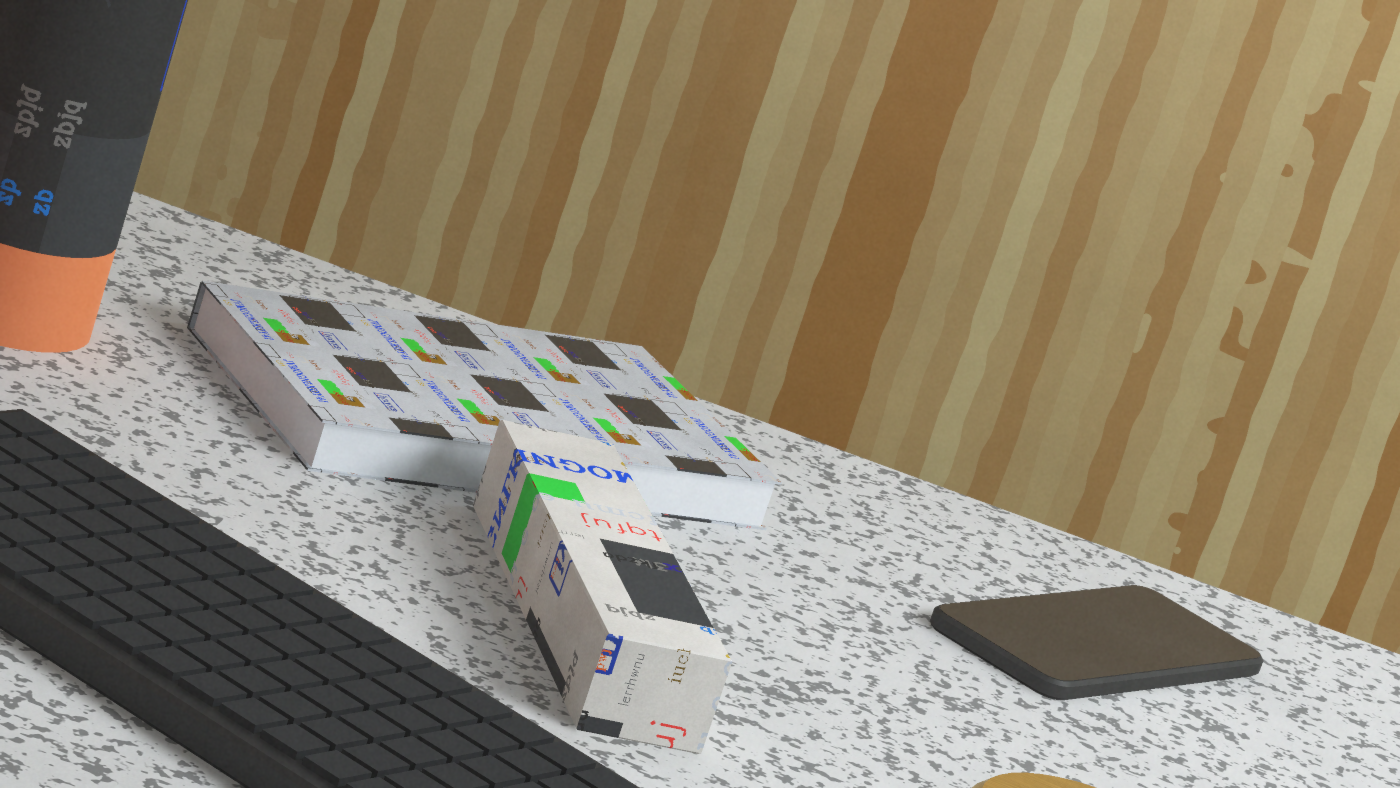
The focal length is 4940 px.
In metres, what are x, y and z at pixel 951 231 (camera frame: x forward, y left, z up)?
(2.421, -0.123, 0.080)

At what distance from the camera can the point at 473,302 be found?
97.56 inches

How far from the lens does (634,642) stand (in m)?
1.71

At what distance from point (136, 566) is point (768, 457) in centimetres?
44.5

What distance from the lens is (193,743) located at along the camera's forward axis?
159.2 centimetres

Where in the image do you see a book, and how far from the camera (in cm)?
(458, 395), 195.0 cm

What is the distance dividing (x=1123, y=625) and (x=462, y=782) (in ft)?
1.50

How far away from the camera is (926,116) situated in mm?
2409

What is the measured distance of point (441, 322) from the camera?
2.03 meters

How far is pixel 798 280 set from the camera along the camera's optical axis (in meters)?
2.44

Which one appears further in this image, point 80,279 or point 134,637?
point 80,279

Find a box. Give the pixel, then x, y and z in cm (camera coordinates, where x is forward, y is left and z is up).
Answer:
(600, 589), at (174.4, 3.5, -6.9)

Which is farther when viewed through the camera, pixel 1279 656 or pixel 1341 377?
pixel 1341 377

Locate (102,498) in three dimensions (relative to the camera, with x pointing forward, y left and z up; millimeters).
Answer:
(1736, 210, -37)

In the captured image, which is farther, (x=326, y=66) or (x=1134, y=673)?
(x=326, y=66)

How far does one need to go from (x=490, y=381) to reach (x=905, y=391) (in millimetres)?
502

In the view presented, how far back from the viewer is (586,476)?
185.4 cm

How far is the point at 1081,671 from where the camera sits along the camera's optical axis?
1912mm

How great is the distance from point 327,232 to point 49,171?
0.60 metres
